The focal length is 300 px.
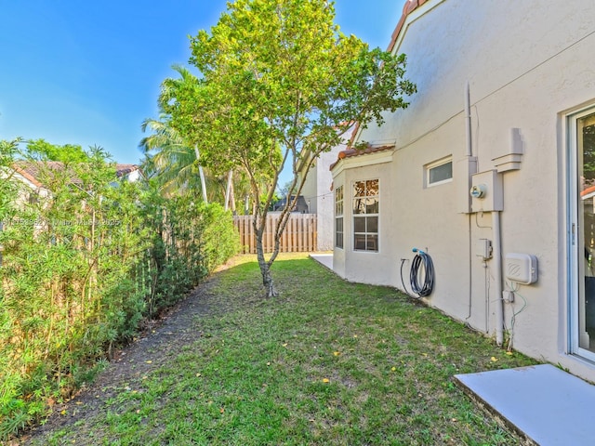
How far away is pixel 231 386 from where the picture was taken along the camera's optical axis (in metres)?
2.83

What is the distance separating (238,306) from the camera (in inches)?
220

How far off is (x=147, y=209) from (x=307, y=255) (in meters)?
9.56

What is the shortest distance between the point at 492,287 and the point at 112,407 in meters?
4.35

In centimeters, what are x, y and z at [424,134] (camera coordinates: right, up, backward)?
(237, 166, -556)

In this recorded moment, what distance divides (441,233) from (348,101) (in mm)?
2999

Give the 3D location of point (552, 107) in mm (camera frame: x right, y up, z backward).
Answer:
(2565, 1163, -2998)

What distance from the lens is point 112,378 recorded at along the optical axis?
305 centimetres

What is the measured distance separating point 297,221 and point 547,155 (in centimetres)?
1238

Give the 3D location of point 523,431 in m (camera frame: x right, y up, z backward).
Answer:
(1.55, -1.43, -2.04)

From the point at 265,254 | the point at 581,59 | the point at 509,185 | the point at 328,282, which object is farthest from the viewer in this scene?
the point at 265,254

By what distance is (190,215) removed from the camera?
662cm

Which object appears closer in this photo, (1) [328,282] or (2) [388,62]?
(2) [388,62]

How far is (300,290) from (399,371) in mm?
3788

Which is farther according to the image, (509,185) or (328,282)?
(328,282)

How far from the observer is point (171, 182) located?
20.4 meters

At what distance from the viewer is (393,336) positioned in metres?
4.00

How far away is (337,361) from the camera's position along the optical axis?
10.9 ft

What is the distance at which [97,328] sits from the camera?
294 cm

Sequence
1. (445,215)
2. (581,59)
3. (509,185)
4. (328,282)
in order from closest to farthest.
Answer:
1. (581,59)
2. (509,185)
3. (445,215)
4. (328,282)

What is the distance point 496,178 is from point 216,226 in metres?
7.11

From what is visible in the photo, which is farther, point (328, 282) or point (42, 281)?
point (328, 282)

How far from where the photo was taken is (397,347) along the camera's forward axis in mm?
3660
